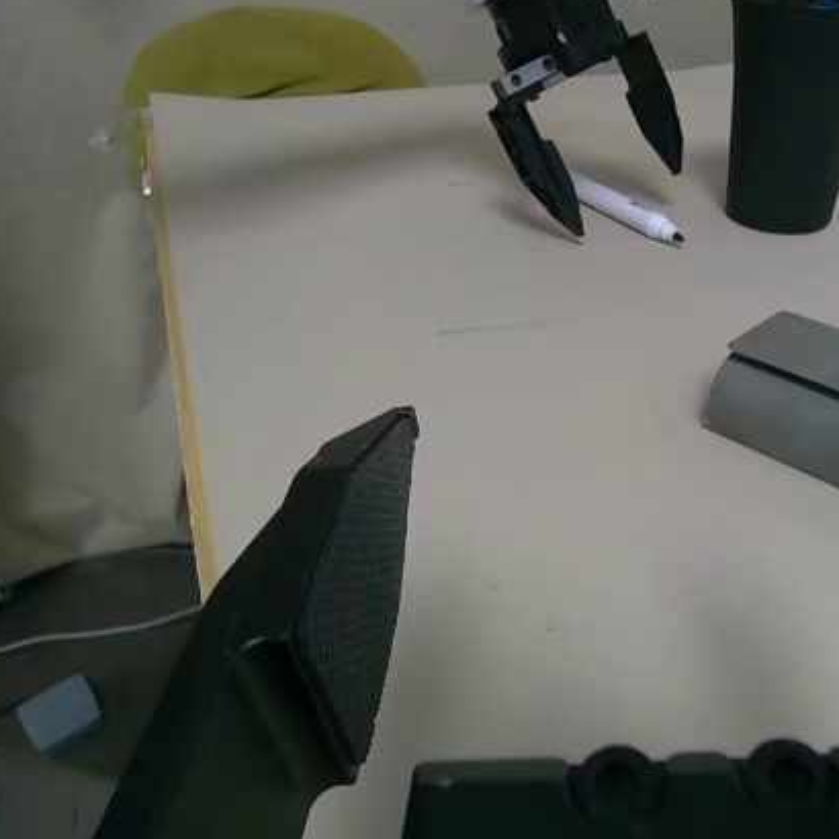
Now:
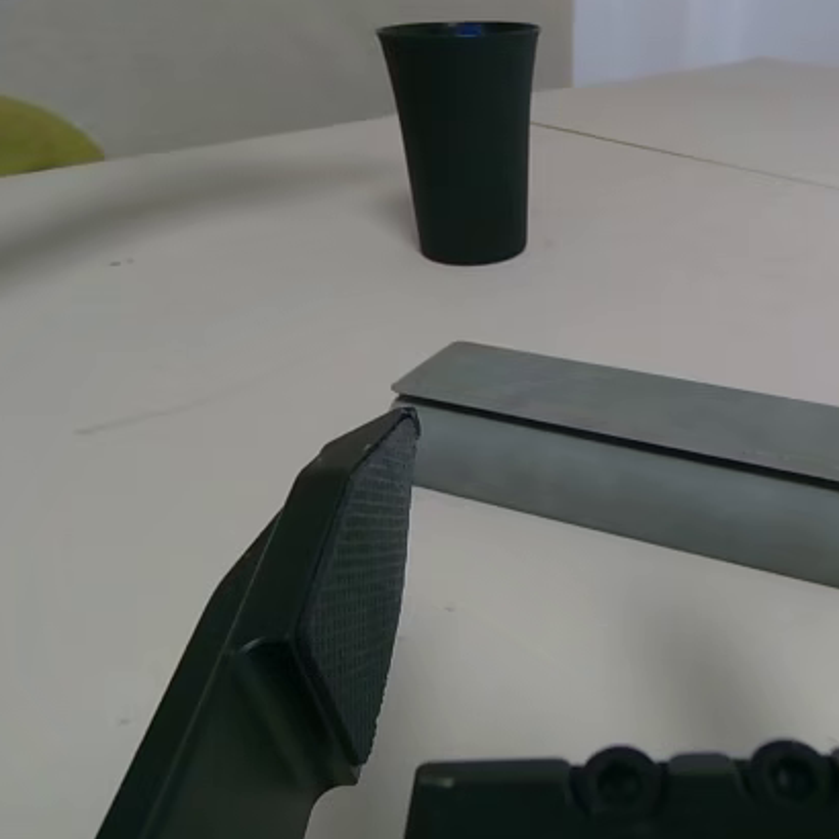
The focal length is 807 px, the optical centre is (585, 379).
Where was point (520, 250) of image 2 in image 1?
[825, 225]
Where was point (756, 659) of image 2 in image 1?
out of view
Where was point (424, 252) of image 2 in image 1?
[729, 214]
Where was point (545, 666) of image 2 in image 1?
out of view
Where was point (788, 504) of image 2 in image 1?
out of view
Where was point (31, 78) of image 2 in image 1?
[372, 4]
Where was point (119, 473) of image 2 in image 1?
[470, 377]
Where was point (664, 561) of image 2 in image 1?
out of view
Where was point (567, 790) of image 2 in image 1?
on the gripper
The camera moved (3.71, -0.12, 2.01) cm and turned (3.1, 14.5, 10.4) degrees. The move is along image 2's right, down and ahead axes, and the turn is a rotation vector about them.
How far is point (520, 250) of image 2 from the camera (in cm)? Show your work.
In image 1: (825, 225)
Lens distortion: small
With the camera's turn undone = (825, 225) rotated by (-3.1, -14.5, -10.4) degrees = (588, 254)
Disparity in x = 588 − 520 = 68 px
Pixels from centre = 588 − 585 = 3 px
Depth = (focal length × move right − pixels from centre × move ahead) / disparity = (807 × 3.71 − 3 × 2.01) / 68 = (2993.97 − 6.03) / 68 = 2987.94 / 68 = 43.9 cm
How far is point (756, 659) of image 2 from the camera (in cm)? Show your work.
In image 1: out of view, so can't triangulate
Estimated depth ≈ 20.2 cm
